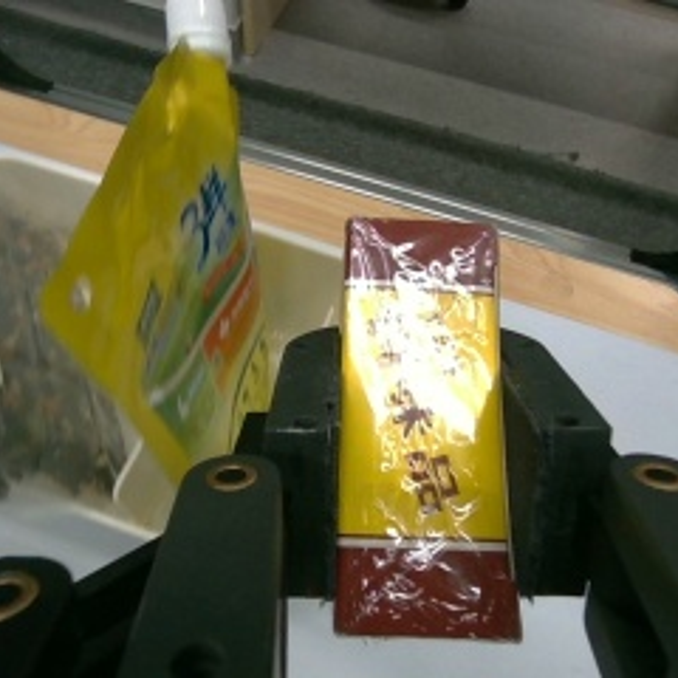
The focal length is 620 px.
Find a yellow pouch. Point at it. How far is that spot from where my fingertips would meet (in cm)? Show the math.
Where the fingertips would meet: pixel (403, 374), depth ≈ 11.2 cm
Yellow pouch: pixel (151, 303), depth ≈ 16.7 cm
Ahead = object depth - fingertip depth = 16.7 - 11.2 = 5.5 cm
Right of the fingertips ≈ -6.4 cm
Down from the fingertips ≈ -1.6 cm
Distance = sqrt(ahead^2 + right^2 + down^2) = sqrt(5.5^2 + (-6.4)^2 + (-1.6)^2) = 8.6 cm
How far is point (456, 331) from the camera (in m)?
0.095
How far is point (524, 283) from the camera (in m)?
0.439
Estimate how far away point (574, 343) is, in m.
0.392
